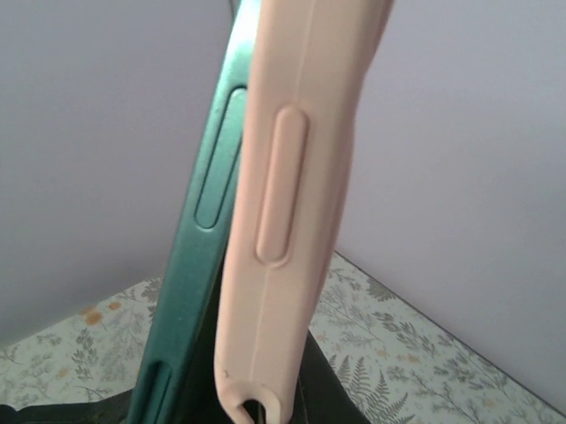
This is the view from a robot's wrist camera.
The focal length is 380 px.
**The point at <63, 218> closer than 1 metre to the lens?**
Yes

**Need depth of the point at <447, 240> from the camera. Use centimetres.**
Approximately 49.2 centimetres

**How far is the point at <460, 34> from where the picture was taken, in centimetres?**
Approximately 37.3 centimetres

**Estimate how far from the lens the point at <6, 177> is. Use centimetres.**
Approximately 56.1 centimetres

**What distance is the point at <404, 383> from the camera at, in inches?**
Approximately 19.4 inches

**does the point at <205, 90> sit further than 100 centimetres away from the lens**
No

